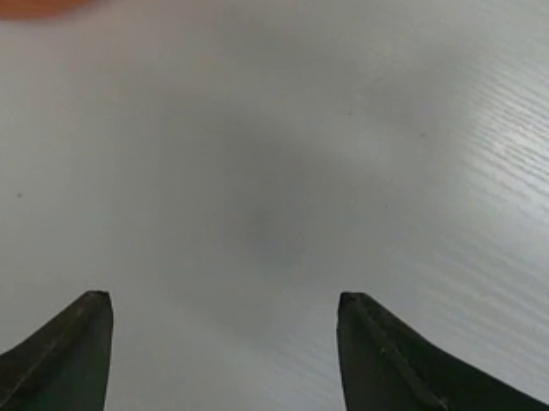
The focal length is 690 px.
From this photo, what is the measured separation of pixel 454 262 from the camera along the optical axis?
283mm

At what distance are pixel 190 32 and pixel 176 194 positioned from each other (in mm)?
71

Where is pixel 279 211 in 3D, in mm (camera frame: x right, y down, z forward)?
(2, 3, 296)

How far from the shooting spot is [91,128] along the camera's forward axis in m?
0.309

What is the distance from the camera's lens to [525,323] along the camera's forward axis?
0.281 meters

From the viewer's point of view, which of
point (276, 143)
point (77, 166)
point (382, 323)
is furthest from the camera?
point (77, 166)

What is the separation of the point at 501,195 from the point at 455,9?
0.075m

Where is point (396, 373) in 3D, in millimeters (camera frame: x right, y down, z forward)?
(17, 24, 97)

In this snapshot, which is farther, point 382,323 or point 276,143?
point 276,143

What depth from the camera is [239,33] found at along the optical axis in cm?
28.8

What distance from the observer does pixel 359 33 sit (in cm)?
27.7

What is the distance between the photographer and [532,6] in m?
0.262

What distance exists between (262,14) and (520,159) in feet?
0.388

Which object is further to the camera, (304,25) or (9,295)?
(9,295)

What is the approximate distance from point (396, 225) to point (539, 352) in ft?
0.250

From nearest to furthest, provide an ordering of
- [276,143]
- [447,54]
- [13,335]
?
[447,54] < [276,143] < [13,335]

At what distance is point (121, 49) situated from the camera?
30.0 centimetres

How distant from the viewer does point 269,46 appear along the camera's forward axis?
28.5cm

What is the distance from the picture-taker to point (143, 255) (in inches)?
12.33

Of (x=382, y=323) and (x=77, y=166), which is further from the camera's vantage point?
(x=77, y=166)

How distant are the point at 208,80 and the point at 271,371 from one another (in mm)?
132

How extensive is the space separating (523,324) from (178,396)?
0.513 feet

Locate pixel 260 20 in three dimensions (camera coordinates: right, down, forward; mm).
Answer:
(-6, -77, 285)
